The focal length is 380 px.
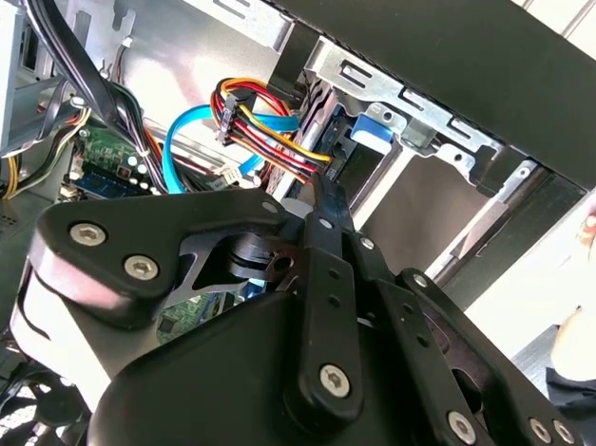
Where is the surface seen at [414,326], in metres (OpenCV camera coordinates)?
(0.027, 0.024, 0.088)

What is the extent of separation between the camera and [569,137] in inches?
5.41

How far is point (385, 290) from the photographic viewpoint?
98 mm

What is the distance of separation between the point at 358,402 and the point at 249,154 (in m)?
0.28

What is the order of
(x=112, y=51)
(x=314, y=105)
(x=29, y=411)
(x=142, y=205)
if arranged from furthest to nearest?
1. (x=29, y=411)
2. (x=112, y=51)
3. (x=314, y=105)
4. (x=142, y=205)

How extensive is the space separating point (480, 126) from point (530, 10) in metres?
0.20

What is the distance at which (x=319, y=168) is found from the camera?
0.16 metres

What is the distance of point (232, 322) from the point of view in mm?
75

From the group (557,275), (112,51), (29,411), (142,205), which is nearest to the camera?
(142,205)

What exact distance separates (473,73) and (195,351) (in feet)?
0.41

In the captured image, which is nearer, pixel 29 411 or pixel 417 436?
pixel 417 436

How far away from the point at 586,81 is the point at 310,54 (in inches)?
3.75

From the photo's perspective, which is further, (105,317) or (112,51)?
(112,51)

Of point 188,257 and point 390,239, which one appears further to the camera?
point 390,239

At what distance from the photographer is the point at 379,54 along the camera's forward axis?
0.12 m

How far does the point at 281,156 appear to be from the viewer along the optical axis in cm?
15.7

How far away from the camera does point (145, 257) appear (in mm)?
74

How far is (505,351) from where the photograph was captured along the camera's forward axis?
0.45 m

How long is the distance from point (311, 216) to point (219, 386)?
0.238ft

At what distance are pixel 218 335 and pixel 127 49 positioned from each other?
0.29 m

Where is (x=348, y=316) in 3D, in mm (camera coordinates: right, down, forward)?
(11, 20, 81)

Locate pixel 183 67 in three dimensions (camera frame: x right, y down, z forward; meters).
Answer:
(-0.088, -0.121, 0.289)

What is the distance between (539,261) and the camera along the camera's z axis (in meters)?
0.38
